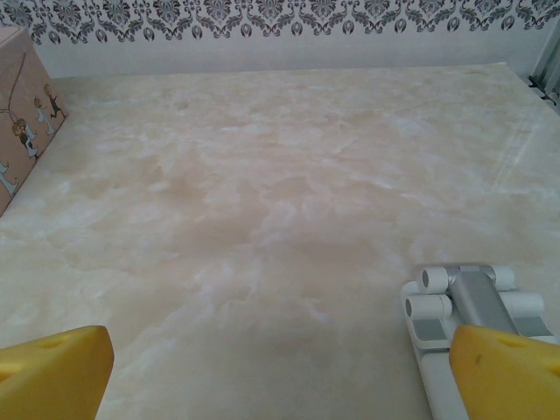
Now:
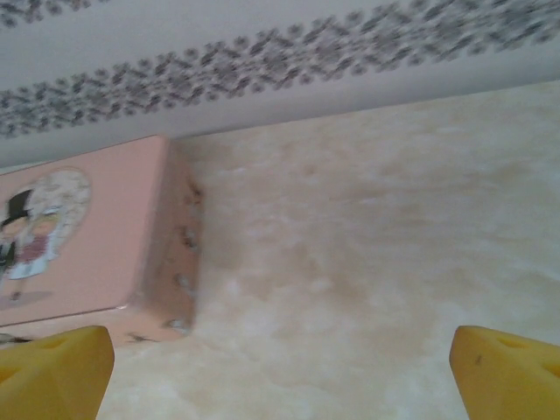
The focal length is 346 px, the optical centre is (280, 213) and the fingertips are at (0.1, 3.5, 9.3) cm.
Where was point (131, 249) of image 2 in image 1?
out of view
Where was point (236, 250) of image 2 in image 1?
[81, 159]
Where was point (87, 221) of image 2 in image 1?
out of view
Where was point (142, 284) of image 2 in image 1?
out of view
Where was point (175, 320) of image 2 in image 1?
out of view
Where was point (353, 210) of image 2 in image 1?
[215, 133]
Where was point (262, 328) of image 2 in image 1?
[82, 220]
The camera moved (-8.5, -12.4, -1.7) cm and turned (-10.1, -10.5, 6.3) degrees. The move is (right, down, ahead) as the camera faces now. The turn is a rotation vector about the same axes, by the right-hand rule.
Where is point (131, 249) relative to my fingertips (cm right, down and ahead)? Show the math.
Same point in image 1: out of view, so can't triangulate
Depth ≈ 25.9 cm
Right of the camera = (x - centre x) * depth / focal length = (131 - 280) * 25.9 / 346 = -11.2 cm
Down from the camera = (y - centre y) * depth / focal length = (249 - 213) * 25.9 / 346 = 2.7 cm
Offset = (right, down, depth) - fingertips = (-11.2, 2.7, 25.9) - (0.1, 3.5, 9.3) = (-11.3, -0.8, 16.6) cm
Between the fingers? no
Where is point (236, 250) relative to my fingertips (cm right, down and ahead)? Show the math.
Same point in image 1: (81, 159)
Lens distortion: small
Corrected for the turn = (81, 159) rotated by (10.1, 10.5, -6.3) degrees = (145, 120)
Disparity in y = 120 - 250 = -130 px
Pixels from centre = 120 - 213 = -93 px
Depth = (focal length * move down - pixels from centre * move ahead) / disparity = (346 * (-12.4) - (-93) * (-1.7)) / (-130) = (-4290.4 - 158.1) / (-130) = -4448.5 / (-130) = 34.2 cm
Right of the camera = (x - centre x) * depth / focal length = (236 - 280) * 34.2 / 346 = -4.3 cm
Down from the camera = (y - centre y) * depth / focal length = (250 - 213) * 34.2 / 346 = 3.7 cm
Offset = (right, down, depth) - fingertips = (-4.3, 3.7, 34.2) - (0.1, 3.5, 9.3) = (-4.4, 0.2, 24.9) cm
Between the fingers? no
